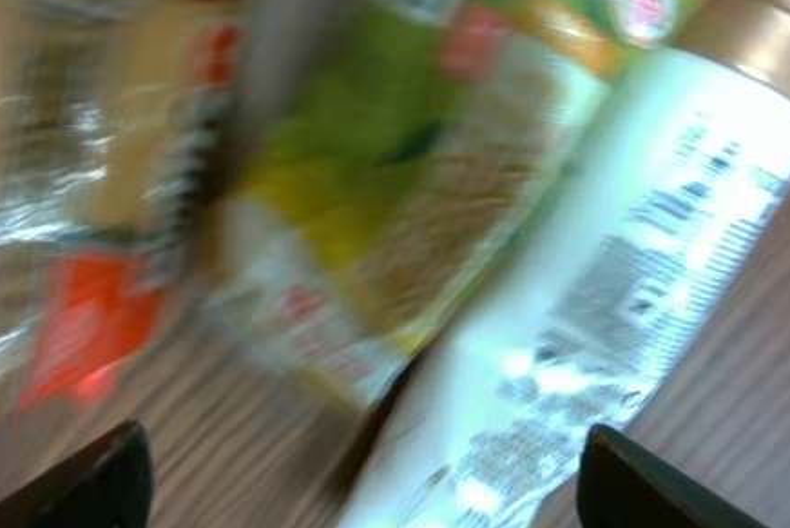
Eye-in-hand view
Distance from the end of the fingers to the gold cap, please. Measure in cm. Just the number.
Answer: 14.3
